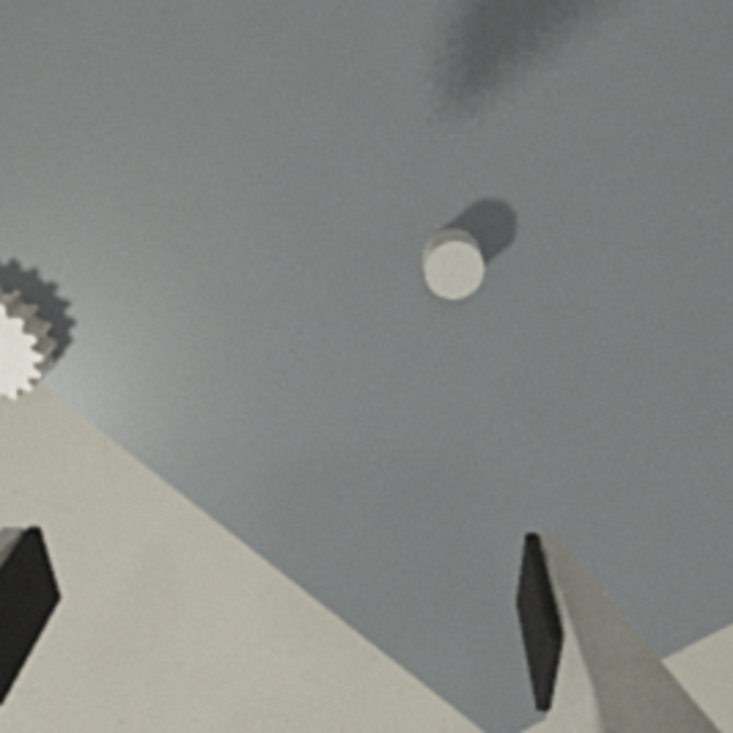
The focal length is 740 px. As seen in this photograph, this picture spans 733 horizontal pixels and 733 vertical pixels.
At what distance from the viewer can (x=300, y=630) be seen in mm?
278

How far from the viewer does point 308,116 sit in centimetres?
19.4

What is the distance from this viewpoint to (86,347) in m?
0.225

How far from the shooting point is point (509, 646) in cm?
27.4

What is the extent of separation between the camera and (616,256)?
0.205m

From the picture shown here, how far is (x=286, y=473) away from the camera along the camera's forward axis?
24.2 cm

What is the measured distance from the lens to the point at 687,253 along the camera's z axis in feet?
0.668

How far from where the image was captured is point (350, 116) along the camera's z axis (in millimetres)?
193

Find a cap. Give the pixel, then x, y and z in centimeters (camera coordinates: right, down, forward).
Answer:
[454,264], at (2.4, -2.6, 19.6)
